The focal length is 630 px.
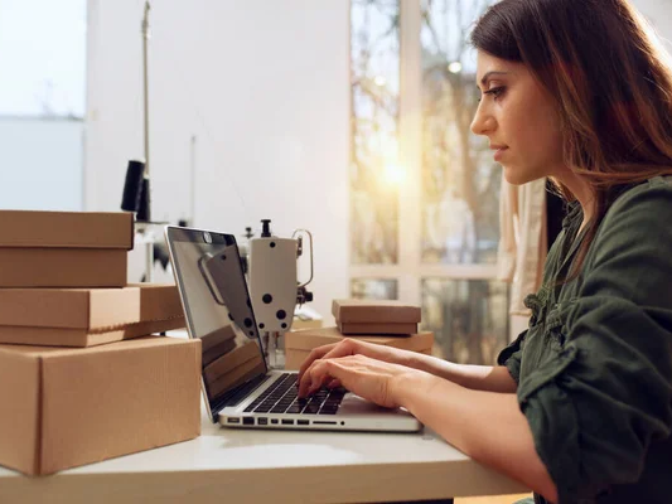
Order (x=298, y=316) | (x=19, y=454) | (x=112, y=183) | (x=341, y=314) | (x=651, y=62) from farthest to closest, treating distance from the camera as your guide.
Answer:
1. (x=112, y=183)
2. (x=298, y=316)
3. (x=341, y=314)
4. (x=651, y=62)
5. (x=19, y=454)

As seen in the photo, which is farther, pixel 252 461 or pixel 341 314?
pixel 341 314

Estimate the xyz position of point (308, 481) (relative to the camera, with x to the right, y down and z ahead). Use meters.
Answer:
(-0.03, 0.25, 0.69)

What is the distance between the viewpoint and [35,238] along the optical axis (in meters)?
0.78

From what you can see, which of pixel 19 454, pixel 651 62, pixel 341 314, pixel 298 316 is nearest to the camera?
pixel 19 454

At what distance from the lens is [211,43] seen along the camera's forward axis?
3.55 metres

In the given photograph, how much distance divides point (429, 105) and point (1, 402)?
3421 mm

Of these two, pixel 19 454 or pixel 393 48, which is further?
pixel 393 48

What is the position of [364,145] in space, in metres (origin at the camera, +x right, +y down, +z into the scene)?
(0.18, -0.64, 3.79)

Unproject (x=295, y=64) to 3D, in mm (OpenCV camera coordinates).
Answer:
(-229, -1066, 3575)

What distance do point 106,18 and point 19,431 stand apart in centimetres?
330

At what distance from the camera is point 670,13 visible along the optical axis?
3.64 meters

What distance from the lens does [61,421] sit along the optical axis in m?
0.68

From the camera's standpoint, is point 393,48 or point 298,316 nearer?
point 298,316

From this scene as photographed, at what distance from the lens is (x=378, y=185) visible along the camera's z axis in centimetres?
378

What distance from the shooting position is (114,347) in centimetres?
74

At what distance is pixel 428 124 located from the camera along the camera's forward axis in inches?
150

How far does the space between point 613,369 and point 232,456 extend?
43 centimetres

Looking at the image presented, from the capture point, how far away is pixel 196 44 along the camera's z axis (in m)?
3.55

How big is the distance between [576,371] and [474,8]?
3.70 meters

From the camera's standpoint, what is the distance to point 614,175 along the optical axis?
2.62 ft

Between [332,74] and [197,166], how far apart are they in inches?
36.5

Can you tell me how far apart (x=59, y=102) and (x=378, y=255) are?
82.5 inches
